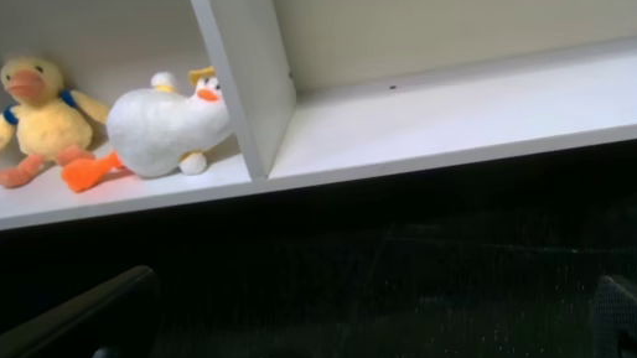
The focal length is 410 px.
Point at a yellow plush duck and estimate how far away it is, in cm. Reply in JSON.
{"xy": [51, 125], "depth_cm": 41.3}
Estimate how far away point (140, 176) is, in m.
0.364
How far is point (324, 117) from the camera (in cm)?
41.1
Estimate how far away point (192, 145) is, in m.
0.339
